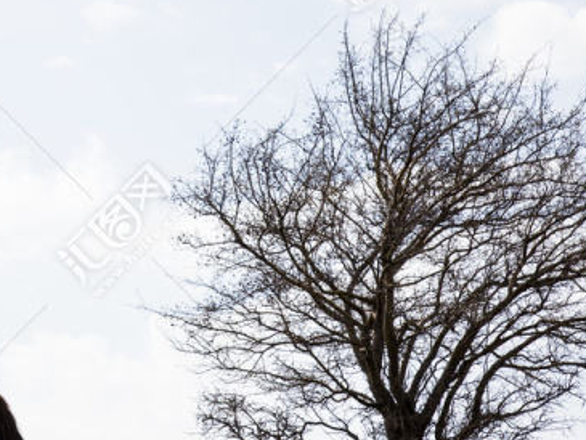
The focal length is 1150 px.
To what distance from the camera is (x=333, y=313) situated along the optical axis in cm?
1680

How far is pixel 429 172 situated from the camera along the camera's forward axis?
16.8 metres

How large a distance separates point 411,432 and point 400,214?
10.3ft

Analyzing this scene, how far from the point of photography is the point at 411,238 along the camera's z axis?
1669cm

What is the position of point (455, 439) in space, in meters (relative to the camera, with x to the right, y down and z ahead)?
(2.24, 3.08, 16.64)

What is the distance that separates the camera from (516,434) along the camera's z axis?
16.6 m

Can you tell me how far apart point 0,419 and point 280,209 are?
657 cm

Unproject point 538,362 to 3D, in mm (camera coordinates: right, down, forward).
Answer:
(3450, 2028, 17085)

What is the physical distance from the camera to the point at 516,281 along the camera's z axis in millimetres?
16902

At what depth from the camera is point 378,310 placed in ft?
55.1

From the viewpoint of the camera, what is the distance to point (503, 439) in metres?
16.6

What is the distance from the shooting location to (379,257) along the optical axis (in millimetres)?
16684

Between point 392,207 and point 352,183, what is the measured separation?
2.33 feet

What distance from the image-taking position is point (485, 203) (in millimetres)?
16928

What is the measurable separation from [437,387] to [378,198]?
2833 mm

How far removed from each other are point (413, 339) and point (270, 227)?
8.40ft

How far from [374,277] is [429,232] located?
3.24 feet

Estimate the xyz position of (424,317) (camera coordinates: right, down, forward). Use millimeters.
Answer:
(1807, 1359, 16514)
